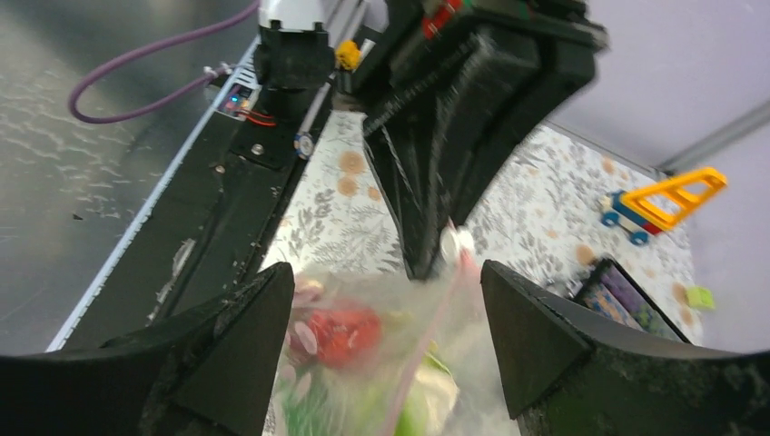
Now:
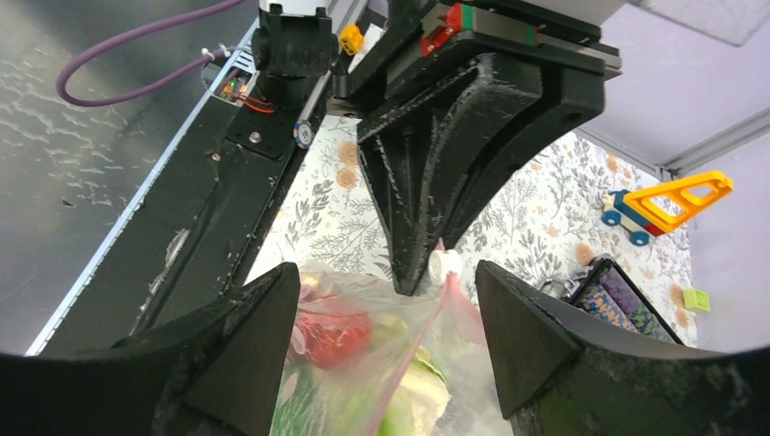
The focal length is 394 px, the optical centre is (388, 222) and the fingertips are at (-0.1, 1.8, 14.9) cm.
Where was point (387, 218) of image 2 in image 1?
[395, 207]
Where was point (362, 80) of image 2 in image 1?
[367, 71]
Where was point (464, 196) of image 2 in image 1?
[470, 174]
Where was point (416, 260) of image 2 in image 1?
[427, 242]
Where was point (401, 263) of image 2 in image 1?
[413, 249]
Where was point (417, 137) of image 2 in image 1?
[421, 126]
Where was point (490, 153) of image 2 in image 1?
[493, 129]
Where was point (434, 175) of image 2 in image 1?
[442, 153]
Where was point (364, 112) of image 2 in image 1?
[368, 106]
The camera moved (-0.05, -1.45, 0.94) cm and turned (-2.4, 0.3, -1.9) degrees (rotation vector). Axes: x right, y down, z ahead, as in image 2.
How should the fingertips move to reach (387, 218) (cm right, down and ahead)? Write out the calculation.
Same point in image 1: (395, 207)
Lens distortion: small
Without the rotation = (395, 207) rotated by (2.4, -0.3, 1.9) degrees = (394, 191)
Shift in y = 191 - 218 = -27 px
Pixels from centre = 191 - 222 = -31 px
Depth = (focal length × move down - pixels from centre × move ahead) / shift = (394 × (-1.45) - (-31) × 0.94) / (-27) = (-571.3 - (-29.14)) / (-27) = -542.16 / (-27) = 20.1 cm
Right of the camera = (x - centre x) × depth / focal length = (387 - 388) × 20.1 / 394 = -0.1 cm
Down from the camera = (y - centre y) × depth / focal length = (218 - 222) × 20.1 / 394 = -0.2 cm
From the fingertips = (right, down, depth) - fingertips = (-0.1, -0.2, 20.1) - (-0.1, 1.8, 14.9) = (0.0, -2.0, 5.2) cm
Between the fingers? no
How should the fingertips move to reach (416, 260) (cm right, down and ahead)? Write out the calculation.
Same point in image 1: (427, 242)
Lens distortion: small
Without the rotation = (427, 242) rotated by (2.4, -0.3, 1.9) degrees = (424, 227)
Shift in y = 227 - 260 = -33 px
Pixels from centre = 227 - 222 = 5 px
Depth = (focal length × move down - pixels from centre × move ahead) / shift = (394 × (-1.45) - 5 × 0.94) / (-33) = (-571.3 - 4.7) / (-33) = -576 / (-33) = 17.5 cm
Right of the camera = (x - centre x) × depth / focal length = (416 - 388) × 17.5 / 394 = 1.2 cm
Down from the camera = (y - centre y) × depth / focal length = (260 - 222) × 17.5 / 394 = 1.7 cm
From the fingertips = (right, down, depth) - fingertips = (1.2, 1.7, 17.5) - (-0.1, 1.8, 14.9) = (1.3, -0.1, 2.6) cm
Between the fingers? no
